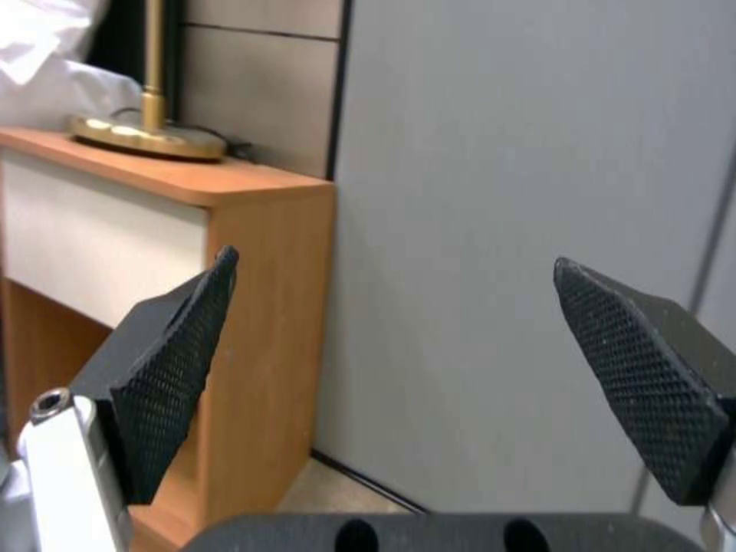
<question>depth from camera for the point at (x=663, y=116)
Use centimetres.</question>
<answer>47.2 cm</answer>
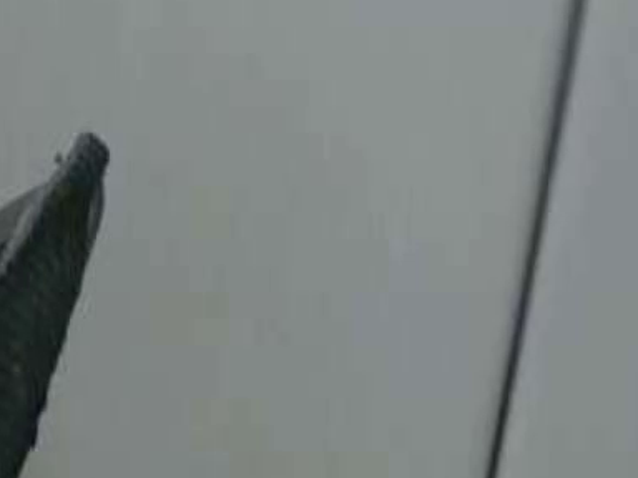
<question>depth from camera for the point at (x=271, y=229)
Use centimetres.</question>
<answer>59.3 cm</answer>
